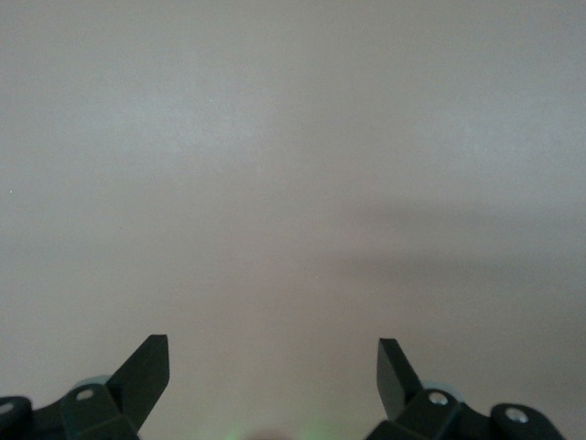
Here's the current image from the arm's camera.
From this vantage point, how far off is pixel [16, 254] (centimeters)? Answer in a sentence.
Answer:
The distance between the lens and pixel [16, 254] is 62.9 centimeters.
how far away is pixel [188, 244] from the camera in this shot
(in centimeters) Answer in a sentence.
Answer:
Seen from the camera, pixel [188, 244] lies at a depth of 62.3 centimeters.
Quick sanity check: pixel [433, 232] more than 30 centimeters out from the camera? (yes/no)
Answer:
yes
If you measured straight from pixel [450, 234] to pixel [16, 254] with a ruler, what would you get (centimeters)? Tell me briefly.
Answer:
Straight-line distance, pixel [450, 234] to pixel [16, 254]: 76.8 centimeters.
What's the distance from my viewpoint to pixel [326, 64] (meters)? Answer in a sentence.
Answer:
Pixel [326, 64] lies at roughly 0.571 meters from the camera.
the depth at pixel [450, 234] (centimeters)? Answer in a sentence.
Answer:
The distance between the lens and pixel [450, 234] is 61.5 centimeters.
